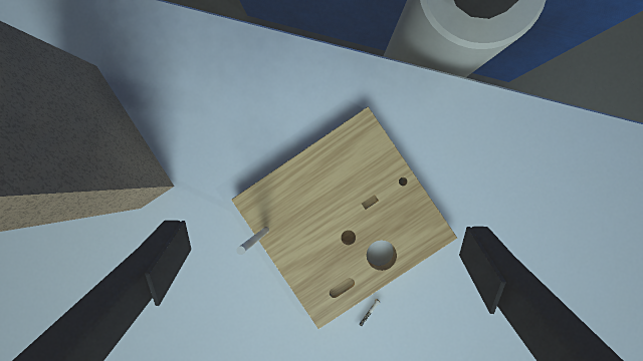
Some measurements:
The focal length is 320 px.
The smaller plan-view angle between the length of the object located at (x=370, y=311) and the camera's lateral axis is 54°.
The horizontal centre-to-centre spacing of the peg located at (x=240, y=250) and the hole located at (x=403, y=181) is 4.2 in.
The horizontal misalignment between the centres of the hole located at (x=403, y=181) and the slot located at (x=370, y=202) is 1.1 in.
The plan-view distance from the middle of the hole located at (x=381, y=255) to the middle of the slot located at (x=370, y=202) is 1.6 in.
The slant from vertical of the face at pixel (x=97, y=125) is 0°.
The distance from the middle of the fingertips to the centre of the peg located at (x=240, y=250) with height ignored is 1.9 in.
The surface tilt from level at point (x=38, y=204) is 90°.
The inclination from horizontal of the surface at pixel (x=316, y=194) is 0°.
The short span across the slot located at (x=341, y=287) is 0.3 in.
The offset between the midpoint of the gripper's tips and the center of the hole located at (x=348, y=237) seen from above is 1.0 in.
